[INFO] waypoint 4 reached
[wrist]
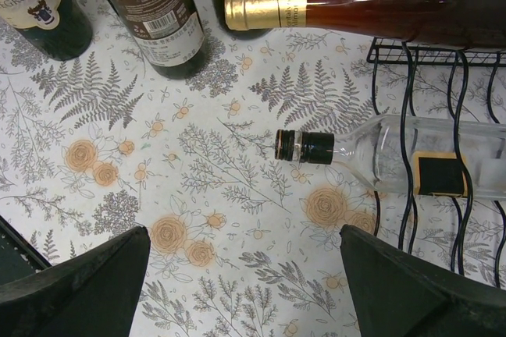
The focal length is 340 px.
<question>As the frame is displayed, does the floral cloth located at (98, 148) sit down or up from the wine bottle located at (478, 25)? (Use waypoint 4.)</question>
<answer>Down.</answer>
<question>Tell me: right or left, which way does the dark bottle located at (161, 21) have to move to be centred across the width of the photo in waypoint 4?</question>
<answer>Right.</answer>
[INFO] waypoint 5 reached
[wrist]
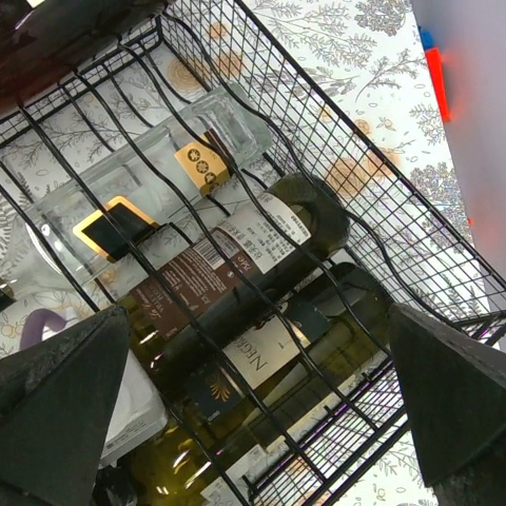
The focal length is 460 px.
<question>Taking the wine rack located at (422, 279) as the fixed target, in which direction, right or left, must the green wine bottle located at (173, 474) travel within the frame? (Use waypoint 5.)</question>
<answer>Right.</answer>
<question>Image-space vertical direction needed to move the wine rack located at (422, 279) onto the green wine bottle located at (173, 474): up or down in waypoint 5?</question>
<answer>Down.</answer>
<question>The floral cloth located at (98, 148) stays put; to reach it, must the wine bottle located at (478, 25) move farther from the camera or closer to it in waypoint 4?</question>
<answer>Farther.</answer>
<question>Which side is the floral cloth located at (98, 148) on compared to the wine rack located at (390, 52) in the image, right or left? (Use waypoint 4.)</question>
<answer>Left.</answer>
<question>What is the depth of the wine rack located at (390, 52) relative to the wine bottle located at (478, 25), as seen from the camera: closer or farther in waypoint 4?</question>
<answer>Farther.</answer>
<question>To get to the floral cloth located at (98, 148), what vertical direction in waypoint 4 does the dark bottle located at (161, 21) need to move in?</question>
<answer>Down.</answer>
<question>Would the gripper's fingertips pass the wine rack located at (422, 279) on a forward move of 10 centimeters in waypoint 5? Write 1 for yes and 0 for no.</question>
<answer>0</answer>
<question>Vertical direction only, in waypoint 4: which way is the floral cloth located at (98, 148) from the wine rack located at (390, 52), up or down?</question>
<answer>Down.</answer>
